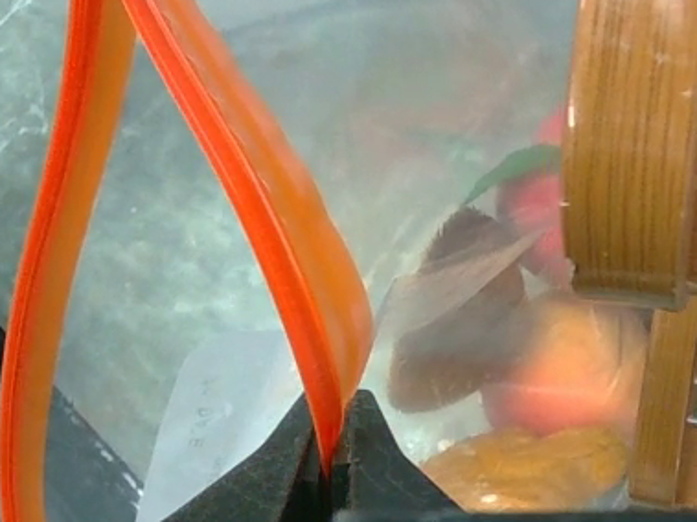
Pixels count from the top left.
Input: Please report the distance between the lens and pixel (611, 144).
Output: About 66 mm
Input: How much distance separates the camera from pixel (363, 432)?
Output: About 112 mm
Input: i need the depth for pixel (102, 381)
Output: About 470 mm
